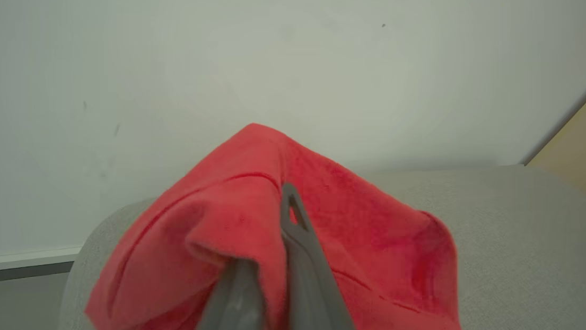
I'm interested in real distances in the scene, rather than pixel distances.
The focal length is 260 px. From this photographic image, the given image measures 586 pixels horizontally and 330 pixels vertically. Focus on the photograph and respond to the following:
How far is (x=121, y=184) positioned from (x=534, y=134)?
0.927 meters

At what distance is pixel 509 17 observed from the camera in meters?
0.407

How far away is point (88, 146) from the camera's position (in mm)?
353

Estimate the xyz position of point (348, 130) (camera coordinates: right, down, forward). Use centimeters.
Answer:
(9.8, -6.2, 47.1)

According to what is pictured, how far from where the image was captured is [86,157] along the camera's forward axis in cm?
36.2

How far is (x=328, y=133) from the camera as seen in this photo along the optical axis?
46.3 cm

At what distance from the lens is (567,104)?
1.967 feet

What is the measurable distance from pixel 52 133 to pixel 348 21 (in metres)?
0.423

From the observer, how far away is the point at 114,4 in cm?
27.0

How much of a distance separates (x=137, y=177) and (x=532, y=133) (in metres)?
0.887

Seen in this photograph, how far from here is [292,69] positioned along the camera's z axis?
372 mm

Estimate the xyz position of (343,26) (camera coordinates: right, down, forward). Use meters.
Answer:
(0.067, -0.184, 0.354)

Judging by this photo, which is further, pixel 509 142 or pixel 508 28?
pixel 509 142

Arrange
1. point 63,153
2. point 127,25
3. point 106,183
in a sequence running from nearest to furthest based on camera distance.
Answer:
point 127,25 → point 63,153 → point 106,183

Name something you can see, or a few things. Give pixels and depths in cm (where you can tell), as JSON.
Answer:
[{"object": "seat", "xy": [530, 238], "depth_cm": 33.1}, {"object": "red cloth", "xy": [350, 243]}]

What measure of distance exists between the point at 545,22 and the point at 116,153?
726 millimetres

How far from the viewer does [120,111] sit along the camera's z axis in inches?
13.33

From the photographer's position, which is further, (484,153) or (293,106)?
(484,153)
